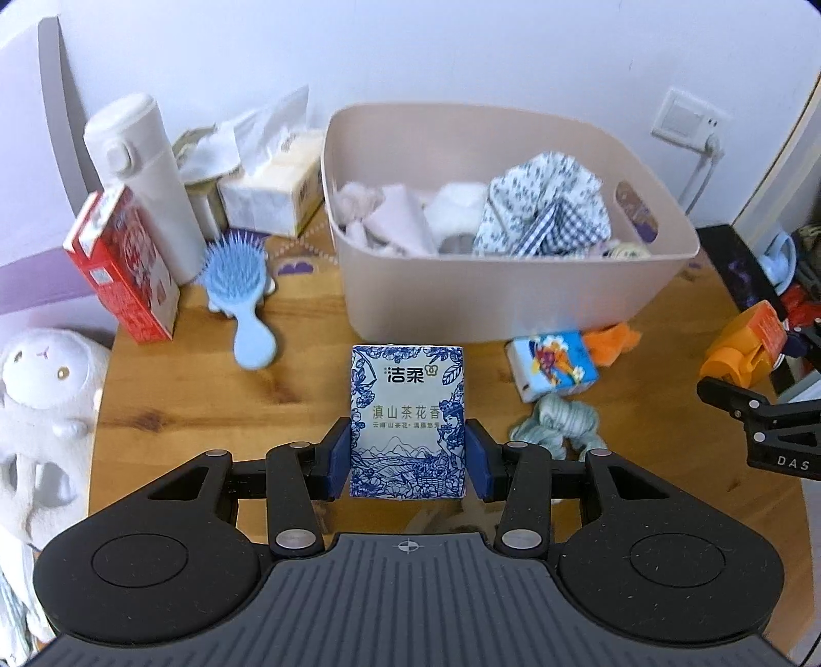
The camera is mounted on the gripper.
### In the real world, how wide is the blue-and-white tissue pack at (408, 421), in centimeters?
Just about 4.2 cm.

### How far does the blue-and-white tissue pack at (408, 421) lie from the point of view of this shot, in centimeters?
Maybe 13.9 cm.

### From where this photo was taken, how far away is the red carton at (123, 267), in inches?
8.3 in.

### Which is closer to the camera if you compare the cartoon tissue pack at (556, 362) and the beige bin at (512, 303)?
Closer: the beige bin

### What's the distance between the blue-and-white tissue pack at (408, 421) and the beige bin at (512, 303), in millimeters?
About 140 mm.

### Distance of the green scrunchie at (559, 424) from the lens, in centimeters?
Roughly 26.1 cm from the viewpoint.

